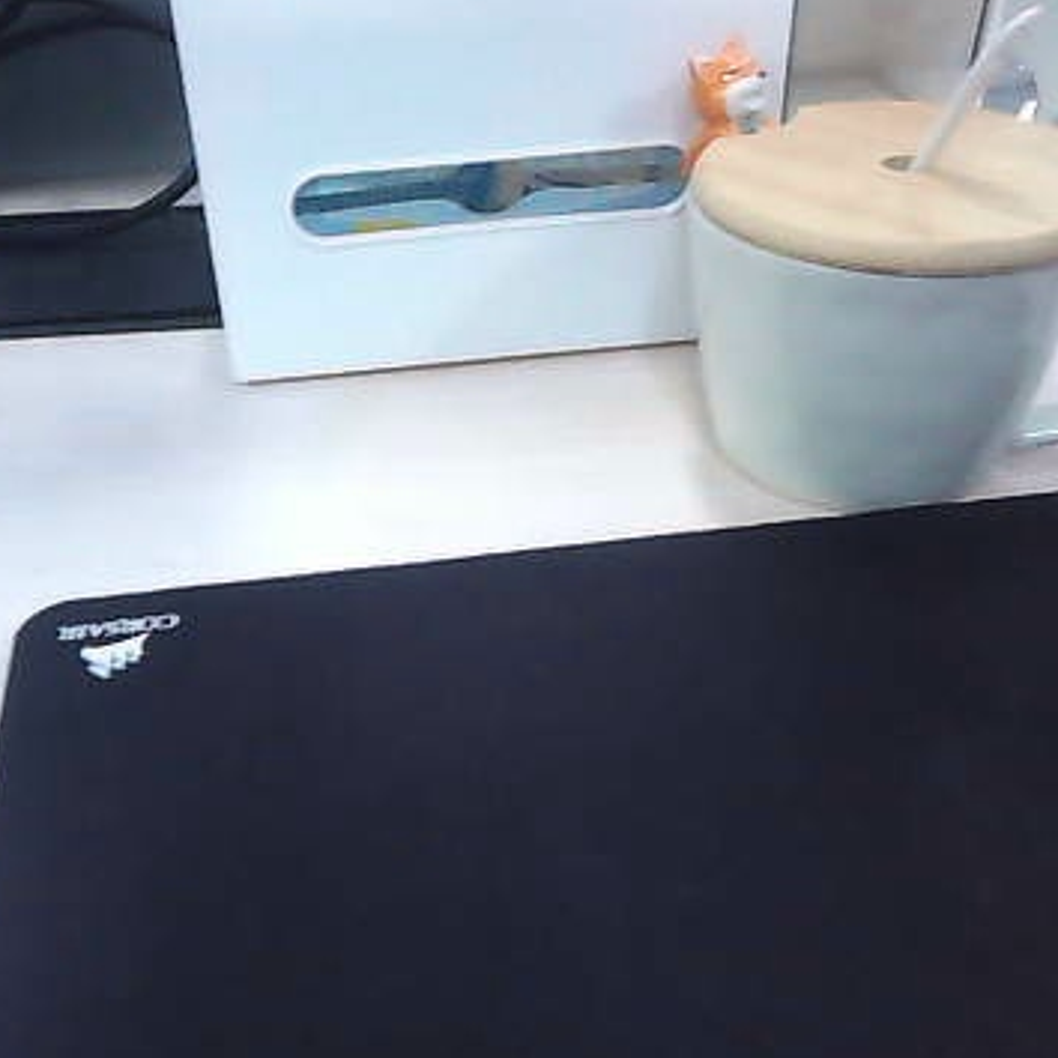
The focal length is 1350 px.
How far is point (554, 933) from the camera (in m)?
0.251
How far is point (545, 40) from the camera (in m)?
0.374
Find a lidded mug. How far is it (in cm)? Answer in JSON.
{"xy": [904, 306], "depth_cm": 30.9}
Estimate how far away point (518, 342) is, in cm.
42.9
